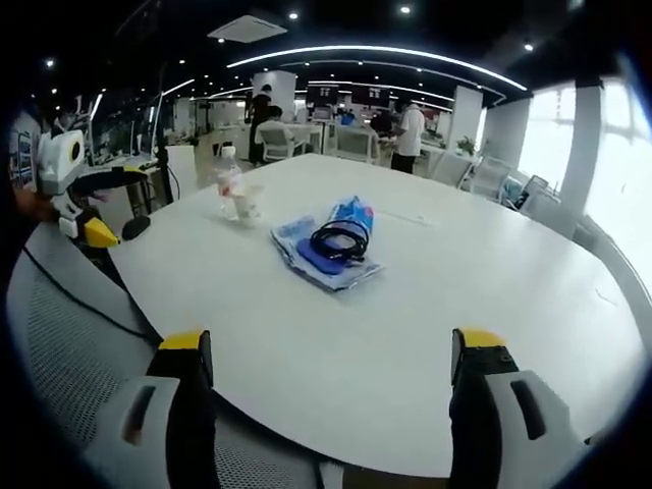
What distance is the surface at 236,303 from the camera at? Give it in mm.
I'd say 290 mm.
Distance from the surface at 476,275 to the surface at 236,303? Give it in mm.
467 mm
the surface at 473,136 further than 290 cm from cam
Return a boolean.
True
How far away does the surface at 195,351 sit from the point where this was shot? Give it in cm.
7 cm or so.
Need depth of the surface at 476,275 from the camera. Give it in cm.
39 cm, roughly.
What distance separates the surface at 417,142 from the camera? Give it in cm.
240 cm from the camera.
